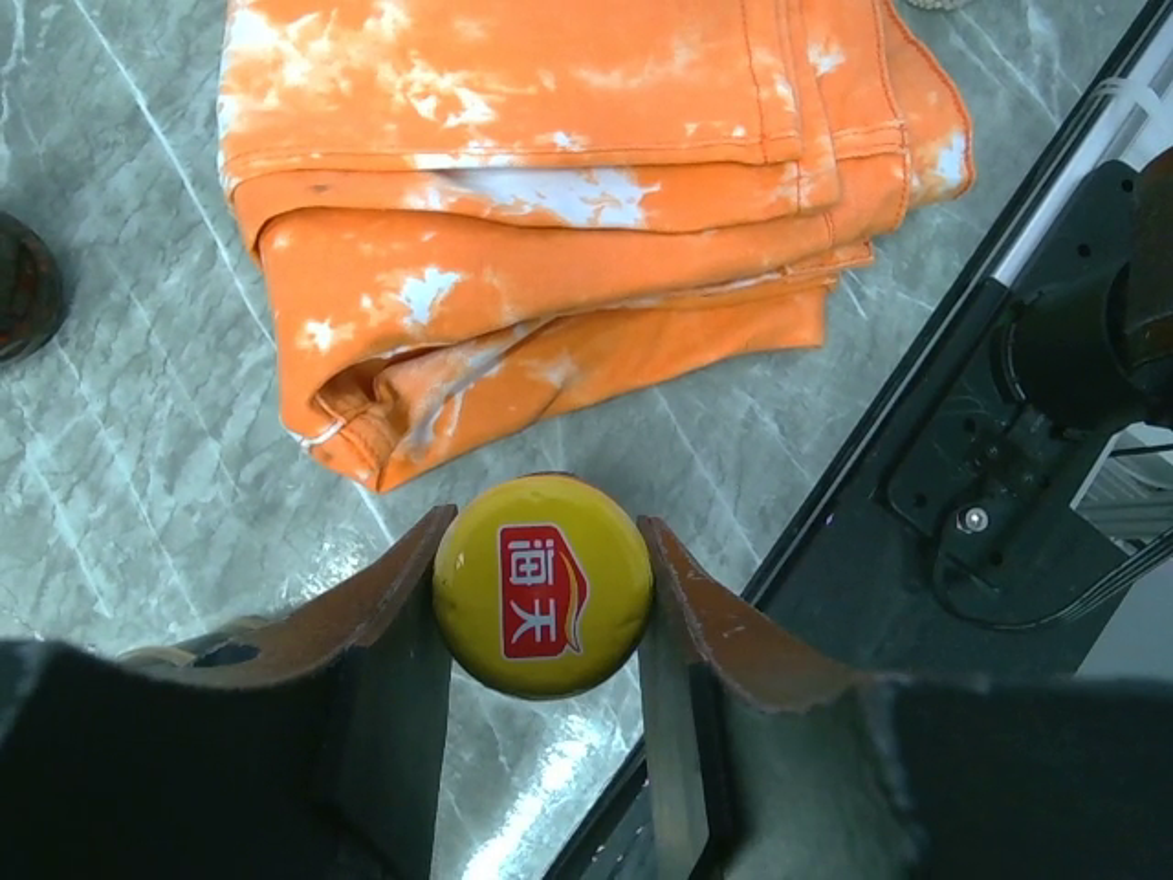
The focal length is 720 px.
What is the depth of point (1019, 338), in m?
0.296
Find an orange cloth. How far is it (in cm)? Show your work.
Location: (519, 211)
Edge pixels: (248, 245), (869, 245)
Size in pixels = 869 - 248 = 621 px
Real size ~ 24.6 cm
Distance = focal length * real size / size in pixels = 720 * 24.6 / 621 = 28.5 cm
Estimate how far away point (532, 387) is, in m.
0.289
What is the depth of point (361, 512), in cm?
28.9
